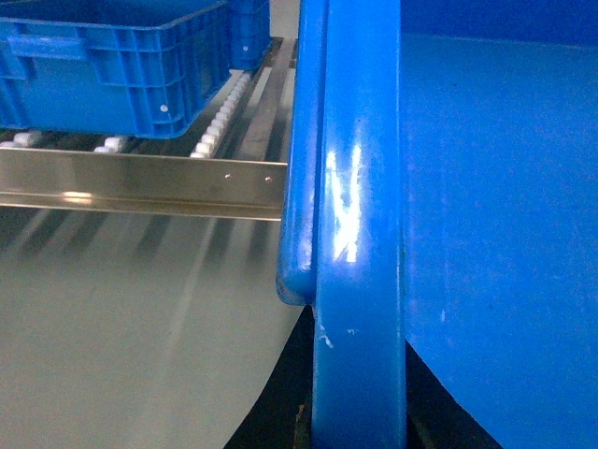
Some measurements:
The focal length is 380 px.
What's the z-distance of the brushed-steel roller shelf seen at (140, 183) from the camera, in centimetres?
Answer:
56.7
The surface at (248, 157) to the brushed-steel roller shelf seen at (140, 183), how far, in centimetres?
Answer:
16.5
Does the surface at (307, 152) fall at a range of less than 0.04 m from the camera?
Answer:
No
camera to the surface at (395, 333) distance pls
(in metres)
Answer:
0.064
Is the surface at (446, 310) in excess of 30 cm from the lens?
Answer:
No
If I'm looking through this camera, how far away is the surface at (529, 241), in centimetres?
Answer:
23.7
